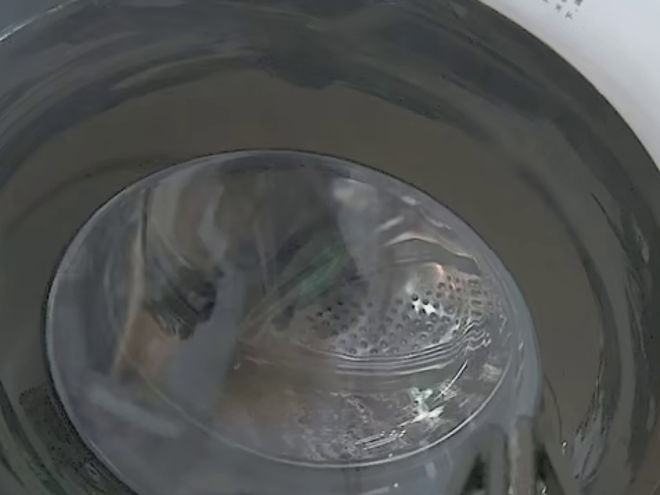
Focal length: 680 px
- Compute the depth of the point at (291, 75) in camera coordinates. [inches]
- about 12.3 in
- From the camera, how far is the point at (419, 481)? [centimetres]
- about 45.2 cm
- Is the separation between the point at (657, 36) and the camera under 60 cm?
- yes
